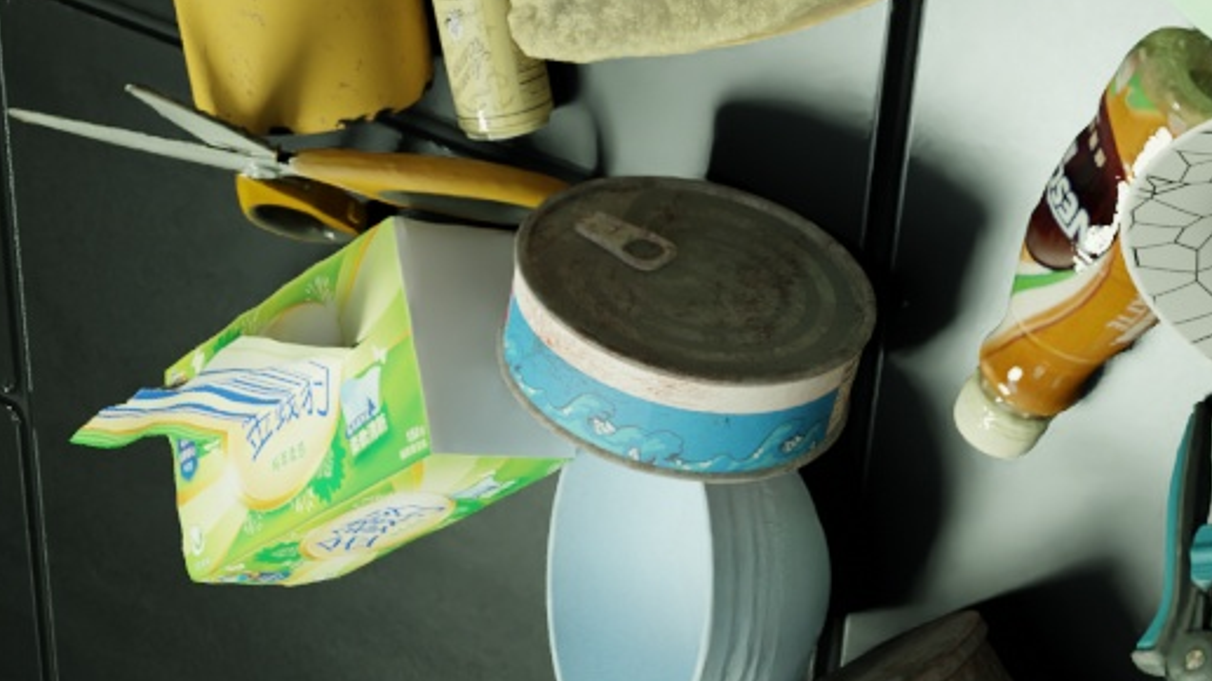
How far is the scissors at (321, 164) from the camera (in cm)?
84.2
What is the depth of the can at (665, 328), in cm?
77.1
